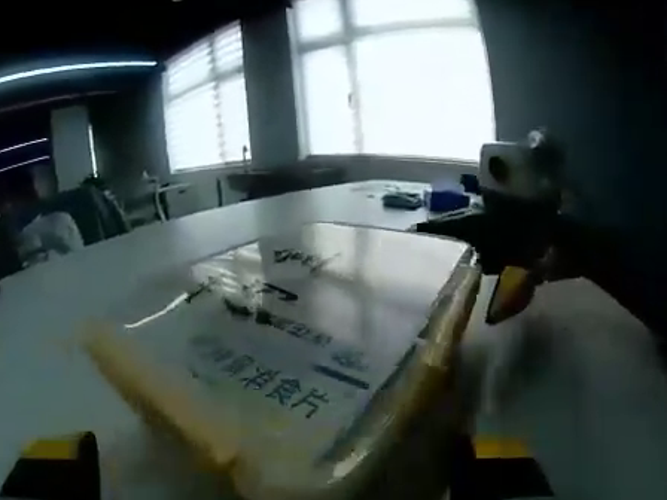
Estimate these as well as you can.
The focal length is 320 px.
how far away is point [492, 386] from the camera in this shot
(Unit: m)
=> roughly 0.202 m
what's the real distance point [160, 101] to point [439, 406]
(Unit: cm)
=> roughly 514.7 cm
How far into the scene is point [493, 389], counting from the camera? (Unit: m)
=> roughly 0.199 m
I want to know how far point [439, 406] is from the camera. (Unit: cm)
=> roughly 18.8 cm
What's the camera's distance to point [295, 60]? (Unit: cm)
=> roughly 271.8 cm
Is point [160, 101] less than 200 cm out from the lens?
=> no
